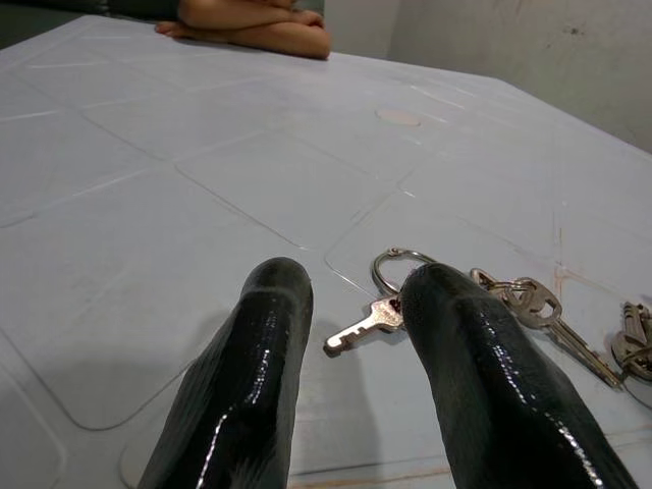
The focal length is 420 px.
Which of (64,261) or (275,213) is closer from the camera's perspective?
(64,261)

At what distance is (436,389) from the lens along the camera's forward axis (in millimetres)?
87

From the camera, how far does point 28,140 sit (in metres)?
0.244

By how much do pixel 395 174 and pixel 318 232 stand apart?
0.115 metres

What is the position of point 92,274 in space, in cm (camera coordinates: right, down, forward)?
(-9.2, 1.3, 15.9)

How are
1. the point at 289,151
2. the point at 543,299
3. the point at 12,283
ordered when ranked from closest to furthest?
the point at 12,283 → the point at 543,299 → the point at 289,151

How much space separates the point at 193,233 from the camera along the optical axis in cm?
19.4

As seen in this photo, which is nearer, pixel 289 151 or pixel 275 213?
pixel 275 213

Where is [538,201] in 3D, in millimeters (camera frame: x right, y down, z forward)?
(158, -31, 321)

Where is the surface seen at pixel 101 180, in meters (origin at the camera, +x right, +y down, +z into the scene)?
(-0.123, -0.032, 0.220)

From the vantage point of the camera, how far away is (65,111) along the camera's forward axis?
0.293 meters

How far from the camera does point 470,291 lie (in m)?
0.082

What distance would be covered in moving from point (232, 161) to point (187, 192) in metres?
0.053

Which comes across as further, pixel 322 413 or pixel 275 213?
pixel 275 213

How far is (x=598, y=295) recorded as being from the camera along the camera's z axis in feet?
0.715

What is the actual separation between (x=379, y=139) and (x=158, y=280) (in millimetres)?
263

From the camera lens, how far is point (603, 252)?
0.870 feet

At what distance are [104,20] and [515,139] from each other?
0.621m

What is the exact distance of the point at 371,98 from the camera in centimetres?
50.6

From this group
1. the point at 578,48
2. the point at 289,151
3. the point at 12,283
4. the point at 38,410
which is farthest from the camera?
the point at 578,48

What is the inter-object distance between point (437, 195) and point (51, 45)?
0.448 metres

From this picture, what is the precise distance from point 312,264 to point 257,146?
14.4 centimetres

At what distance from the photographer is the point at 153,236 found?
0.611 ft
